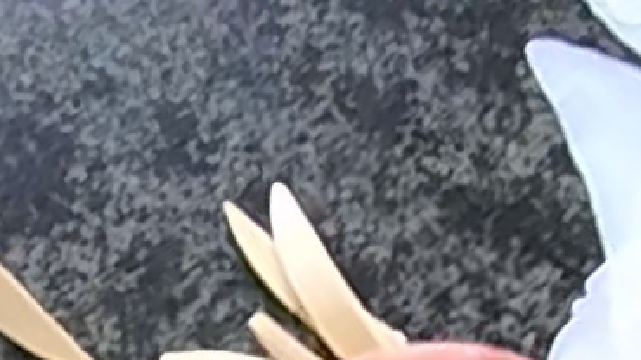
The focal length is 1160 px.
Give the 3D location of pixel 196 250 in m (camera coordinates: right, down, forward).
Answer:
(-0.037, 0.021, 0.344)

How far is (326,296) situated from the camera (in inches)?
12.92

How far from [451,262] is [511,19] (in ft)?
0.299

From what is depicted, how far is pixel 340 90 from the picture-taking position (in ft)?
1.225

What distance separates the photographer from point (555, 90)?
0.378 m

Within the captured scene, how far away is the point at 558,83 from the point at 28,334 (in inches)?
7.22

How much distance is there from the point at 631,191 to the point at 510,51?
60 mm

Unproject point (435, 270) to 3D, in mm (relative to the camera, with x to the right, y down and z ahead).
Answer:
(33, 27, 348)

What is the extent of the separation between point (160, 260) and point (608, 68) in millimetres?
156

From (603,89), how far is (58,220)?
17.6cm

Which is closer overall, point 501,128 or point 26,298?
point 26,298

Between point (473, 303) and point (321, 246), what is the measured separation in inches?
1.87

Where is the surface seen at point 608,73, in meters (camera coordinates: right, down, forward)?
(0.091, -0.034, 0.382)

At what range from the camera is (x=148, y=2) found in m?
0.384

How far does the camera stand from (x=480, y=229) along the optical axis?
1.165 feet

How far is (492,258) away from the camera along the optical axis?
0.352m

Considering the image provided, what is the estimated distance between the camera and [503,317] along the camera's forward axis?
13.52 inches

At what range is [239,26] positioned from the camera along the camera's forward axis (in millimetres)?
382

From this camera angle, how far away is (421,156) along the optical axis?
36.5 centimetres

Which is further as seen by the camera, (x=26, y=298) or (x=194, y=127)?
(x=194, y=127)
